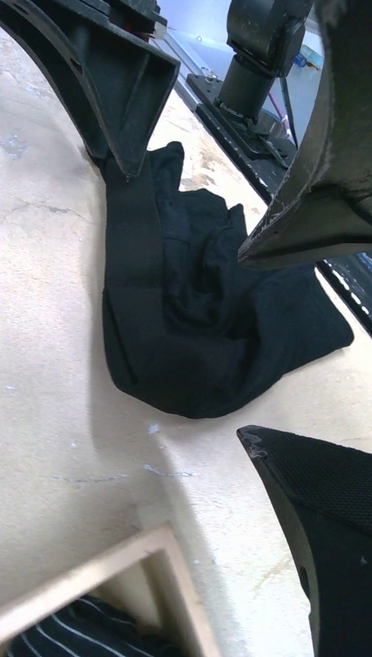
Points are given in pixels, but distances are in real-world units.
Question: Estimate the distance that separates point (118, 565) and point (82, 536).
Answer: approximately 5.1 cm

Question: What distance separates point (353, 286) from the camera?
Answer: approximately 34.1 cm

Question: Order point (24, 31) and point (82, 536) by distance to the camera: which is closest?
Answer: point (82, 536)

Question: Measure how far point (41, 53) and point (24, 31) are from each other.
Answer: approximately 1.3 cm

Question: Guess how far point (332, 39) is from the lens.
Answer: approximately 4.0 cm

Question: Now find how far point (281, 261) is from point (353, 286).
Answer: approximately 23.8 cm

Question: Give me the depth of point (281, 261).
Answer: approximately 14.2 cm

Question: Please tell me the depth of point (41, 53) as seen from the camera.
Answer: approximately 22.5 cm

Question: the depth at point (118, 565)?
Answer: approximately 11.0 cm

